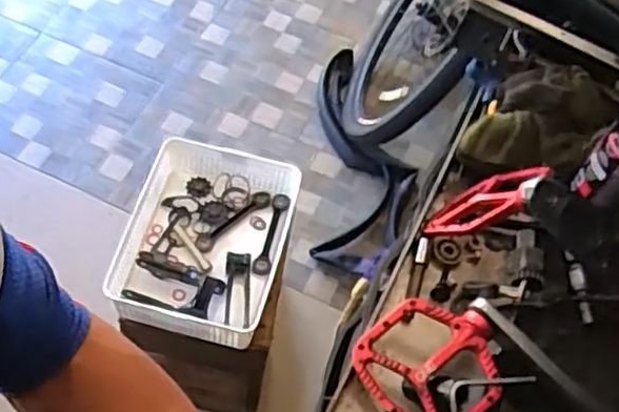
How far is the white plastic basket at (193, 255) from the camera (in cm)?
119.0
